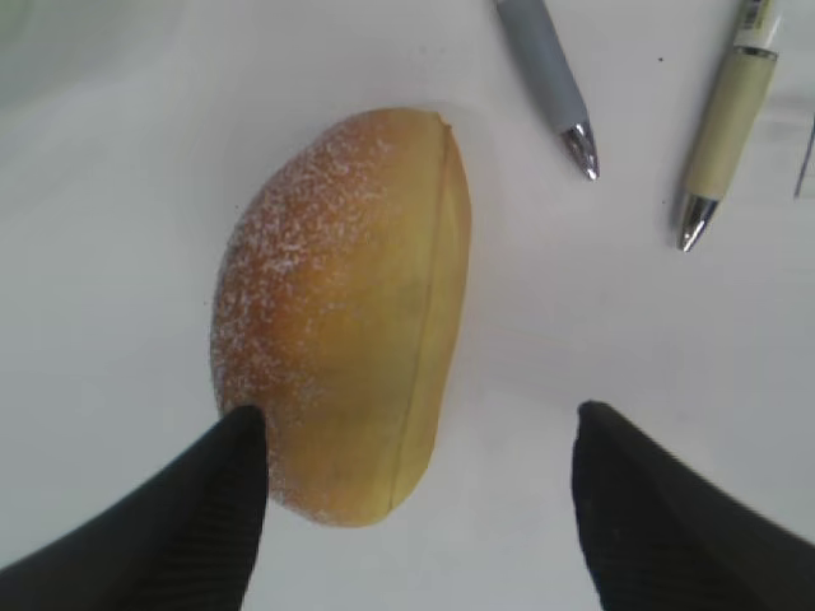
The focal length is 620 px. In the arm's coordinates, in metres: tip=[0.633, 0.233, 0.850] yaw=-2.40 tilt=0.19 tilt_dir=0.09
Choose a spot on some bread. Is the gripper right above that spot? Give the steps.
Bread: at (344, 273)
Going straight down, the gripper lands at: (439, 378)
Error right in the image: about -0.021 m
Error up in the image: about 0.029 m
Image right, in the arm's axes = (cos(yaw), sin(yaw)) = (cos(-2.40), sin(-2.40)) = (-0.737, -0.675)
Image up, in the arm's axes = (-sin(yaw), cos(yaw)) = (0.675, -0.737)
Move = error right * image right + error up * image up = -0.021 * (-0.737, -0.675) + 0.029 * (0.675, -0.737) = (0.035, -0.007) m
New position = tip + move = (0.633, 0.233) + (0.035, -0.007) = (0.668, 0.226) m
Distance to move = sqrt(0.035^2 + (-0.007)^2) = 0.036 m
Lined up (within 0.02 m)? 0.036 >= 0.02, so no
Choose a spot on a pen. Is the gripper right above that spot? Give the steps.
Pen: at (558, 101)
Going straight down, the gripper lands at: (439, 378)
Error right in the image: about 0.027 m
Error up in the image: about 0.066 m
Image right, in the arm's axes = (cos(yaw), sin(yaw)) = (cos(-2.40), sin(-2.40)) = (-0.737, -0.675)
Image up, in the arm's axes = (-sin(yaw), cos(yaw)) = (0.675, -0.737)
Move = error right * image right + error up * image up = 0.027 * (-0.737, -0.675) + 0.066 * (0.675, -0.737) = (0.025, -0.067) m
New position = tip + move = (0.633, 0.233) + (0.025, -0.067) = (0.658, 0.166) m
Distance to move = sqrt(0.025^2 + (-0.067)^2) = 0.072 m
Lined up (within 0.02 m)? 0.072 >= 0.02, so no
